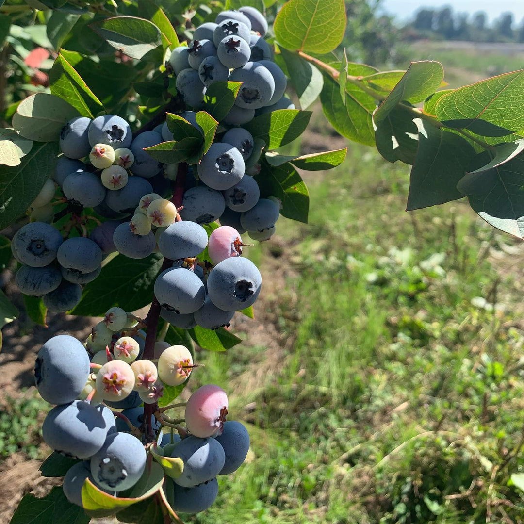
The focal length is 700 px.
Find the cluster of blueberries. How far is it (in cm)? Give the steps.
Position in the image: (124, 434)
Opposite edges: (38, 356), (226, 474)
Size in the image = sqrt((226 - 38)^2 + (474 - 356)^2) = 222 px
Physical size ≈ 5.6 cm
Distance = focal length * physical size / size in the image = 700 * 5.6 / 222 = 17.7 cm
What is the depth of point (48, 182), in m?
0.211
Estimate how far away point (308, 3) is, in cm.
24.4
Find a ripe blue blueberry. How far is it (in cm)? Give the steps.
Position in the image: (61, 369)
Opposite edges: (55, 403), (67, 335)
Size in the image = sqrt((67 - 55)^2 + (403 - 335)^2) = 69 px
Physical size ≈ 1.7 cm
Distance = focal length * physical size / size in the image = 700 * 1.7 / 69 = 17.2 cm
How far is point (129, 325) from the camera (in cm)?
19.4
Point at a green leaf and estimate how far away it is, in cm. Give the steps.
Position in the image: (437, 166)
Opposite edges: (427, 206), (447, 132)
Size in the image = sqrt((447 - 427)^2 + (206 - 132)^2) = 77 px
Physical size ≈ 2.4 cm
Distance = focal length * physical size / size in the image = 700 * 2.4 / 77 = 21.8 cm
